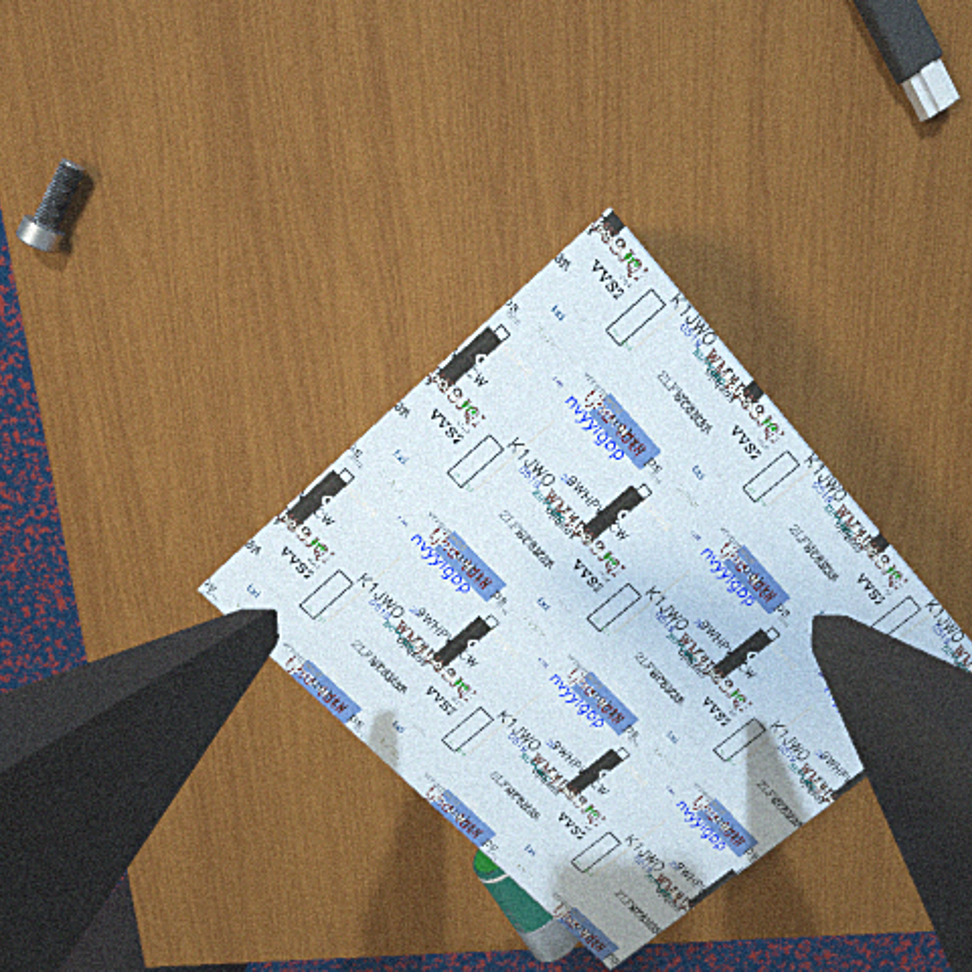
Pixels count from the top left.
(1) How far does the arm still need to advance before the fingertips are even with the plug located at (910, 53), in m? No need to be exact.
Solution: I'd say 0.15 m.
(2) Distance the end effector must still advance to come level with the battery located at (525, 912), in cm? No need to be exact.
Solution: Estimated 13 cm.
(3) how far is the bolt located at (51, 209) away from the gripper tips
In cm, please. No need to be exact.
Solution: Estimated at 24 cm.
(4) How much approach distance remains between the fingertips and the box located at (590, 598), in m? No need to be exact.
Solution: 0.09 m more.
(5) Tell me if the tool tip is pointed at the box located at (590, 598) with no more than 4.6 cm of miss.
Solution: yes
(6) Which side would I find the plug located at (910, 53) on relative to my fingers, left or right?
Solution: Right, no doubt.
